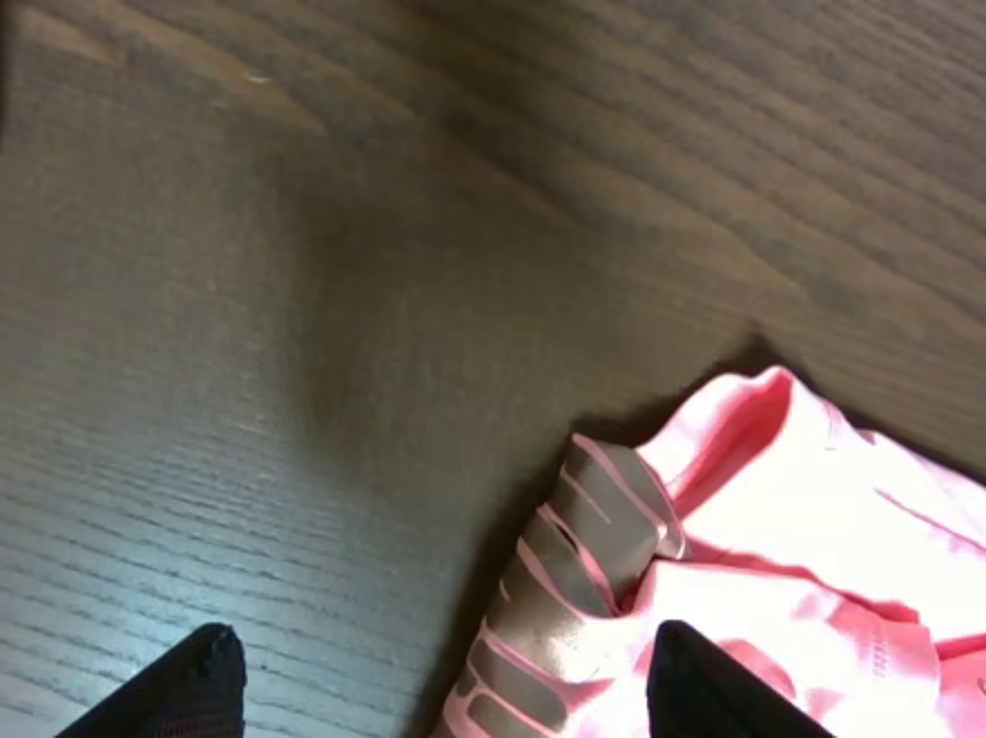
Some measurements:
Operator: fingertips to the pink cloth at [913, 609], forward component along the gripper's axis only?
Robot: 0.099 m.
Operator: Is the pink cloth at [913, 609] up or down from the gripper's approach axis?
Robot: Down.
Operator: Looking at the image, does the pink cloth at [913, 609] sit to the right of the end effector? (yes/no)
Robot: Yes.
